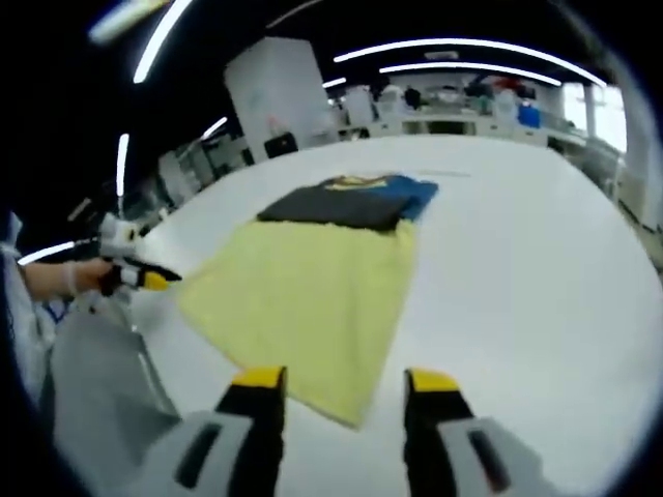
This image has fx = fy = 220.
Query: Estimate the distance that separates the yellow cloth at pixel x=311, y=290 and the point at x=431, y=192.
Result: 0.9ft
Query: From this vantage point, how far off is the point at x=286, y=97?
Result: 7.2ft
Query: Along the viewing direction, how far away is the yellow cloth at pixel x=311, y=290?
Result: 0.8ft
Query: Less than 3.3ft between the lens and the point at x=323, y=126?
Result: No
